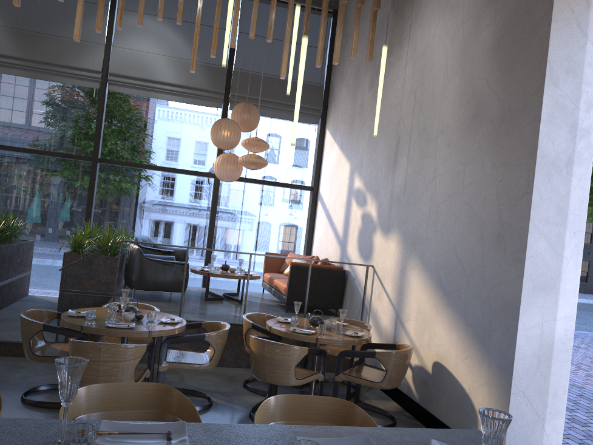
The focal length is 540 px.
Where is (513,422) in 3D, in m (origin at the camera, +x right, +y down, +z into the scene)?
(1.62, 1.50, 4.00)

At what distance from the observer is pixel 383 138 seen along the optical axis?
7.11 meters

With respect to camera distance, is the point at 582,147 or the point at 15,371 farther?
the point at 15,371

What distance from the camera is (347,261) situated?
26.0 feet

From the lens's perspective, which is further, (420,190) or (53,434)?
(420,190)

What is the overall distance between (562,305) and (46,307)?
6971 millimetres

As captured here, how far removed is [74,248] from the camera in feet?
24.4

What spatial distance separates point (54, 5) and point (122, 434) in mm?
9270

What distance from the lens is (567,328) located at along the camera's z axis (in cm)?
410

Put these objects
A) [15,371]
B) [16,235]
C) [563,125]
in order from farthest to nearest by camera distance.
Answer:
1. [16,235]
2. [15,371]
3. [563,125]

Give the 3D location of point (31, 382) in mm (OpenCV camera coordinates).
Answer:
(-2536, 1530, 5173)

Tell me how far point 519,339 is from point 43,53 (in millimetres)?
8436

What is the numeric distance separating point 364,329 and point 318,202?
4440 mm

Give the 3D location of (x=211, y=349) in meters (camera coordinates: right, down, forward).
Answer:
(-0.83, 1.25, 5.27)

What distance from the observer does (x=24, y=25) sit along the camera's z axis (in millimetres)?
8863

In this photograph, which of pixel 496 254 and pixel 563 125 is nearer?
pixel 563 125

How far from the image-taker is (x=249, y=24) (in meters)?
9.71

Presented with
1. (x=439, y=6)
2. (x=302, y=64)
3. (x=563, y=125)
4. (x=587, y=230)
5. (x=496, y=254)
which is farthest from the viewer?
(x=587, y=230)

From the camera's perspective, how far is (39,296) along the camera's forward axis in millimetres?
8855

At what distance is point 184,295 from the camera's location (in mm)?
7507

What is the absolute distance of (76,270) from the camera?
24.1 ft

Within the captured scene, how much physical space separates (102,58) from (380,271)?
236 inches

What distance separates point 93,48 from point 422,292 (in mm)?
6946
